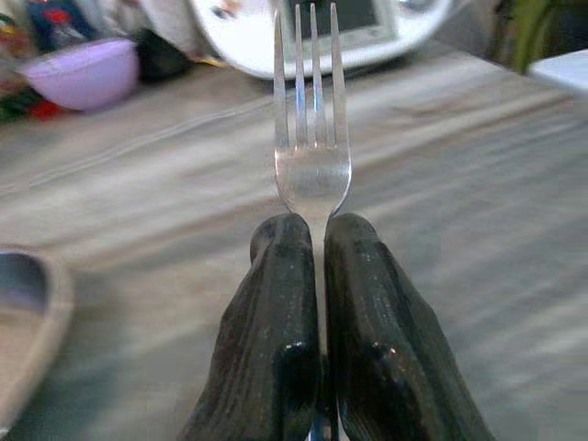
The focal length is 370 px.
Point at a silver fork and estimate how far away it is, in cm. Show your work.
Position in the image: (313, 163)
Edges: (278, 184), (350, 179)
Size in the image = √((350 - 278)² + (184 - 179)²) = 72 px
Physical size ≈ 2.4 cm
Depth = focal length · physical size / size in the image = 370 · 2.4 / 72 = 12.3 cm
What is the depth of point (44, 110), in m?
0.519
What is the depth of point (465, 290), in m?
0.151
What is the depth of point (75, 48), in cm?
52.7
